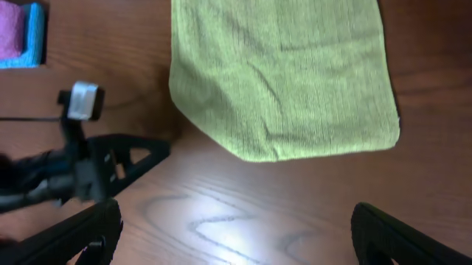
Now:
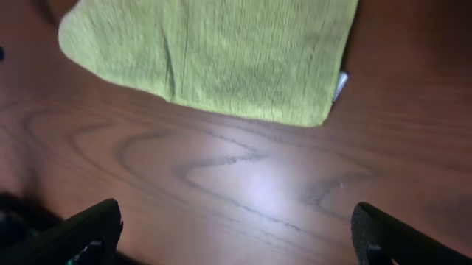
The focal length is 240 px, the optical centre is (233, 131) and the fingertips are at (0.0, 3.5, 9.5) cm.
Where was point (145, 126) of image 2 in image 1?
[168, 190]
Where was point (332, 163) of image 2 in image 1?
[294, 224]
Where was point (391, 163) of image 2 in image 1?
[328, 227]
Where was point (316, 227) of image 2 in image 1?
out of view
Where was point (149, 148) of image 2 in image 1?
[169, 206]
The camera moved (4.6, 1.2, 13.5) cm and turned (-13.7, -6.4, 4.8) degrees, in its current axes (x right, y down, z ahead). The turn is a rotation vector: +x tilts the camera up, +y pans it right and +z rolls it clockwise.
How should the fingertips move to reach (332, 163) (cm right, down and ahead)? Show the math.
Same point in image 1: (294, 224)
Lens distortion: small
With the camera's turn undone = (294, 224) rotated by (13.7, 6.4, -4.8) degrees = (324, 158)
Shift in x = 324 - 332 = -8 px, too small to triangulate
Depth by eye ~ 19.3 cm
Right of the camera = (x - centre x) * depth / focal length = (332 - 233) * 19.3 / 240 = 8.0 cm
Down from the camera = (y - centre y) * depth / focal length = (163 - 131) * 19.3 / 240 = 2.6 cm
From the fingertips = (right, down, depth) - fingertips = (8.0, 2.6, 19.3) - (0.0, 3.5, 9.5) = (8.0, -0.9, 9.8) cm
Between the fingers? no
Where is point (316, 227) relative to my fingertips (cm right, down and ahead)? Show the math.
Same point in image 1: out of view, so can't triangulate
Depth by eye ~ 21.1 cm
Right of the camera = (x - centre x) * depth / focal length = (316 - 233) * 21.1 / 240 = 7.3 cm
Down from the camera = (y - centre y) * depth / focal length = (227 - 131) * 21.1 / 240 = 8.4 cm
From the fingertips = (right, down, depth) - fingertips = (7.3, 8.4, 21.1) - (0.0, 3.5, 9.5) = (7.3, 4.9, 11.6) cm
Between the fingers? no
